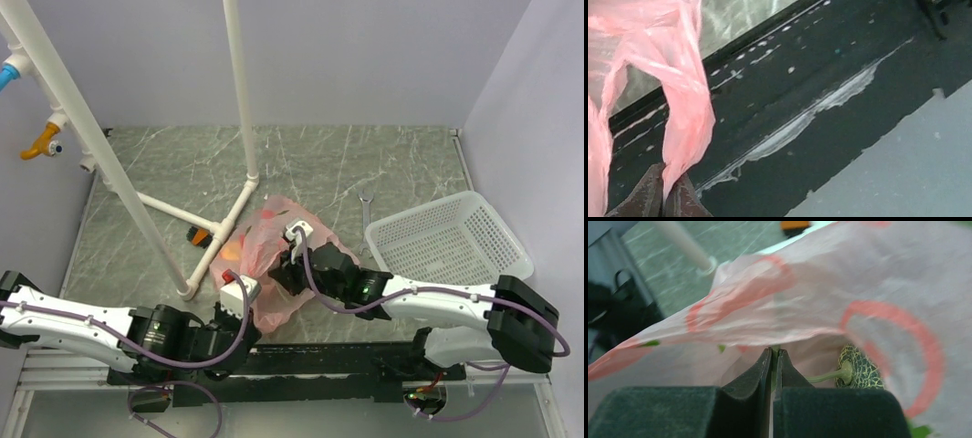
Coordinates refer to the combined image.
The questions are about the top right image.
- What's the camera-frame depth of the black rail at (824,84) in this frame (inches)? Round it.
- 13 inches.
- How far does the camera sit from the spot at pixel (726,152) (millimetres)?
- 296 millimetres.
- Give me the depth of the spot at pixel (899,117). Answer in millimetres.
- 370 millimetres.
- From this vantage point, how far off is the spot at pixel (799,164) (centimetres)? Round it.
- 32 centimetres.
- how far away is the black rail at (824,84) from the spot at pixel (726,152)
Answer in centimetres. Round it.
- 9 centimetres.
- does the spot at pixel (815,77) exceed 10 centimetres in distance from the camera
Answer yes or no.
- Yes.
